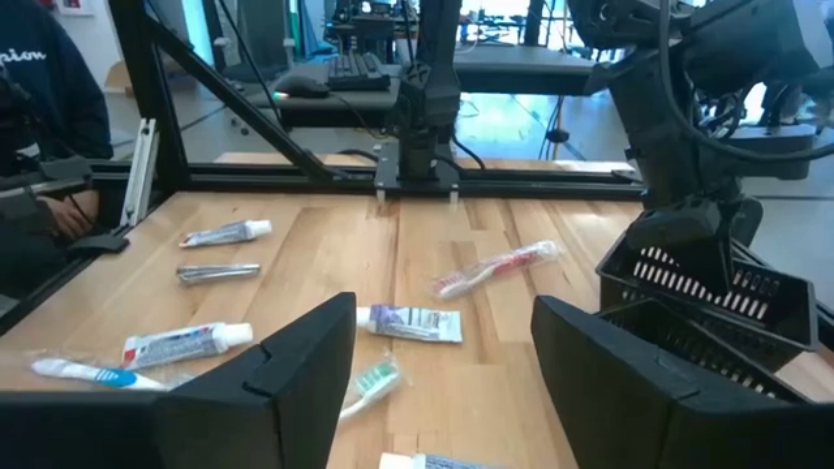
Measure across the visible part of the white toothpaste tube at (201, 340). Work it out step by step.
Real size ≈ 10.3 cm
Edges: (122, 354), (252, 332)
Size in the image = sqrt((252 - 122)^2 + (354 - 332)^2) = 132 px
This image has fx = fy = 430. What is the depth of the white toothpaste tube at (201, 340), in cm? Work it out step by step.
Depth = focal length * real size / size in the image = 430 * 10.3 / 132 = 33.6 cm
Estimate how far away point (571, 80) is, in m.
0.921
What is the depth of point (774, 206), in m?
2.661
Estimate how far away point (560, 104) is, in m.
1.209
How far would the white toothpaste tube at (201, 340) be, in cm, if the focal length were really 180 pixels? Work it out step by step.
Depth = focal length * real size / size in the image = 180 * 10.3 / 132 = 14.0 cm
